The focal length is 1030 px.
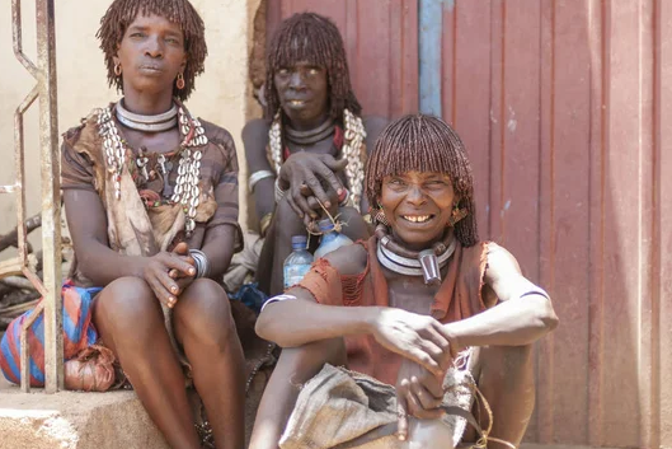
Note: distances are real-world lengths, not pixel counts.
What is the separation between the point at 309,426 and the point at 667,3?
2527 mm

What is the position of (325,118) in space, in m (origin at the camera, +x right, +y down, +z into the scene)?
(-0.05, -0.48, 4.71)

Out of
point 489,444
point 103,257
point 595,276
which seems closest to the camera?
point 489,444

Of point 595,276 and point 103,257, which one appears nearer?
point 103,257

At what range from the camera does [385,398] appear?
3.17 m

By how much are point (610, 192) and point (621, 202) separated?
0.07 meters

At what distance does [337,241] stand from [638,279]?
4.35ft

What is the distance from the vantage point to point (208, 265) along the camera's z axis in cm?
372

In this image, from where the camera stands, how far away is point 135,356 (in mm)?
3422

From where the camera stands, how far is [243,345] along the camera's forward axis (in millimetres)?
4121

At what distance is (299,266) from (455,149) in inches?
38.4

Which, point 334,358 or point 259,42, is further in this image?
point 259,42

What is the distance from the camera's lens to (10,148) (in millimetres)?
5256

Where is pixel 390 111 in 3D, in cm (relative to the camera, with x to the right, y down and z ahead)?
(26, -53, 480)

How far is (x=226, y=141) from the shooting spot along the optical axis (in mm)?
4096

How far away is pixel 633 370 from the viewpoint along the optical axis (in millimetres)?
4369

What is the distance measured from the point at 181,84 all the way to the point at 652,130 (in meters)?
1.98

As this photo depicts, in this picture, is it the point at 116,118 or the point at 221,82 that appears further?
the point at 221,82

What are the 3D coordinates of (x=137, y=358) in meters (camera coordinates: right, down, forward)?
(-0.66, 0.44, 3.42)

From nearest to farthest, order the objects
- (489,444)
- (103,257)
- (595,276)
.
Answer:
(489,444)
(103,257)
(595,276)

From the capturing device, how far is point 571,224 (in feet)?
14.7

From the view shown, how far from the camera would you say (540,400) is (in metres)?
4.52

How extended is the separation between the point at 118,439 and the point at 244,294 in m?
1.03
